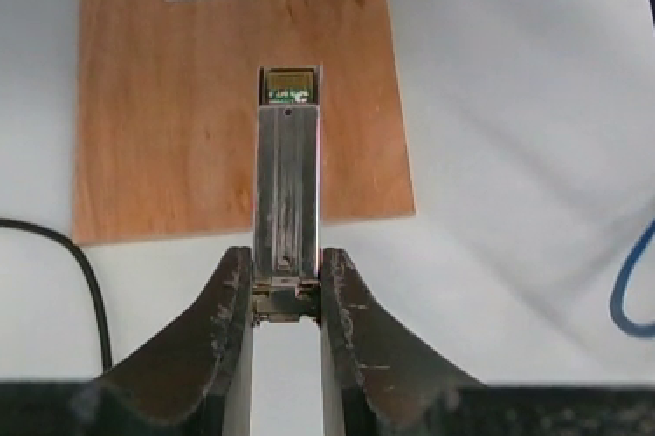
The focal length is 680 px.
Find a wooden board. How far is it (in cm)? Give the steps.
Location: (165, 67)
Endpoints: (78, 76), (392, 47)
Size in pixels = √((392 − 78)² + (76 − 47)²) = 315 px
Physical size ≈ 21.5 cm
Distance = focal length × physical size / size in pixels = 680 × 21.5 / 315 = 46.4 cm
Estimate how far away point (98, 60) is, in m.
0.47
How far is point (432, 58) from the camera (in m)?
0.47
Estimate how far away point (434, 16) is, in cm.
47.8
